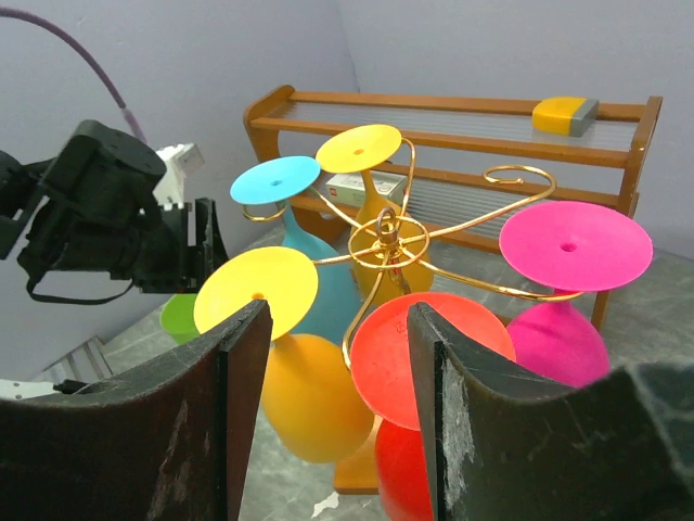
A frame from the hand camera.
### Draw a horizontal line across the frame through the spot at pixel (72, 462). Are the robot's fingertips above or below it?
Above.

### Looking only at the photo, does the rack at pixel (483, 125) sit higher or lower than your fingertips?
Higher.

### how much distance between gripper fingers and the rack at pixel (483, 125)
Roughly 386 millimetres.

